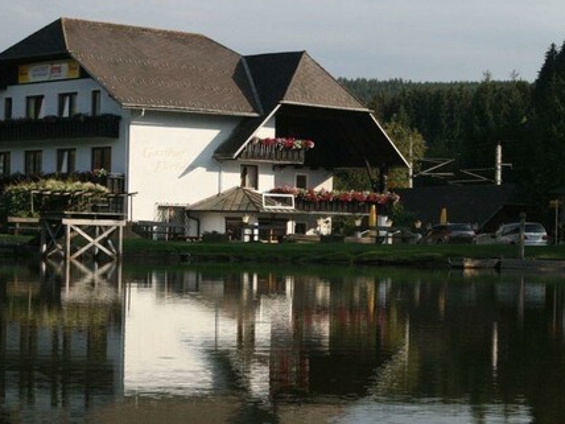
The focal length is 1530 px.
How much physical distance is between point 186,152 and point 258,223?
17.4 feet

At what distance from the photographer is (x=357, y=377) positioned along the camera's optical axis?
18866mm

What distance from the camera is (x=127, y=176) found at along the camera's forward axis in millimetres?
76038

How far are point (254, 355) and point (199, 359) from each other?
3.43ft

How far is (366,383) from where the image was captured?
1821 cm

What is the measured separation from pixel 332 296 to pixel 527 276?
1577cm

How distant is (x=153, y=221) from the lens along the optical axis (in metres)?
76.1

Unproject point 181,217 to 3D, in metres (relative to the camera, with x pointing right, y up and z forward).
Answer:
(-5.14, -0.27, 77.93)

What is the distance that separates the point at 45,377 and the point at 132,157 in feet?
192

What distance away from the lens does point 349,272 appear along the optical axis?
5062cm

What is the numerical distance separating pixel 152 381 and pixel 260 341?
5.55 m

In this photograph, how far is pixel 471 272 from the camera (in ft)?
172

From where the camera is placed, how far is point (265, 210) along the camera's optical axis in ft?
249

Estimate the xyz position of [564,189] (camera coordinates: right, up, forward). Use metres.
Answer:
(11.52, 0.92, 62.46)

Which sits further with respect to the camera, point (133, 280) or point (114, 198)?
point (114, 198)

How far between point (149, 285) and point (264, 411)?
77.0 ft

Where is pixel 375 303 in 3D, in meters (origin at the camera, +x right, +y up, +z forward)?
(2.02, -1.98, 33.22)

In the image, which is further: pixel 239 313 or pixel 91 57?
pixel 91 57

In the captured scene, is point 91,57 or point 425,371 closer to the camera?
point 425,371

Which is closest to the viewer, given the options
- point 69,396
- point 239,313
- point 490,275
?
point 69,396

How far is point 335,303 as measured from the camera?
33.0m

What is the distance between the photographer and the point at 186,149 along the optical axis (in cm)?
7846

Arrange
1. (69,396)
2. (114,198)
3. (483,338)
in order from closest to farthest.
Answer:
(69,396), (483,338), (114,198)
